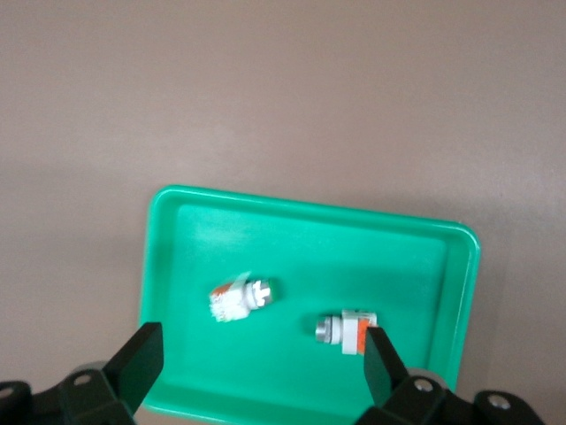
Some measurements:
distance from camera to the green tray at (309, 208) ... 33.7cm.
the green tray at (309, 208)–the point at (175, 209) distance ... 14.6cm.
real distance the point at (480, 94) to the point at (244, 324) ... 34.5cm.
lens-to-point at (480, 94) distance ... 34.2cm.
